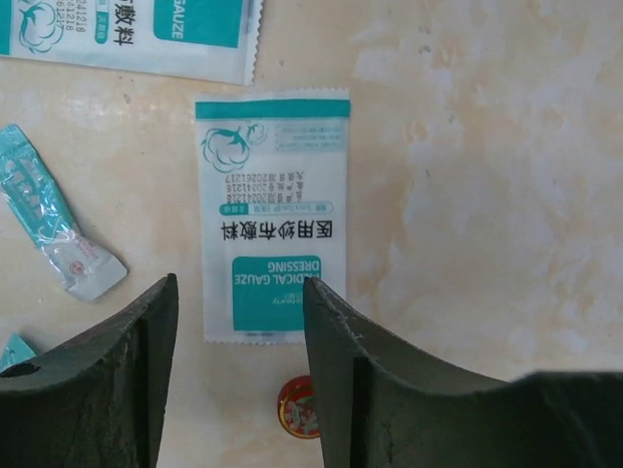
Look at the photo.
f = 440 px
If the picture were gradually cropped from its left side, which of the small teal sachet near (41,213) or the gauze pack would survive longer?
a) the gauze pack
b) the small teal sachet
a
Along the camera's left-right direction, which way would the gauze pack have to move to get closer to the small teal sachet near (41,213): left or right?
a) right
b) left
b
